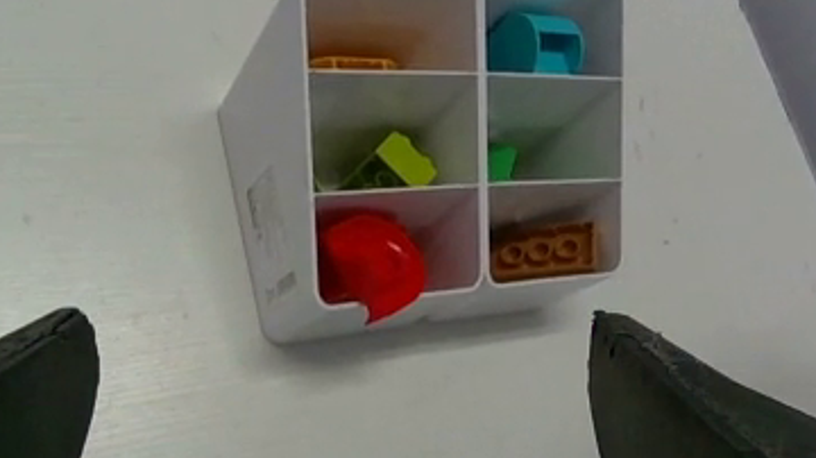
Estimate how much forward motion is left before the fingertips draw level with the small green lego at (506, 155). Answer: 278 mm
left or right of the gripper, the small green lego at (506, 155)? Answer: right
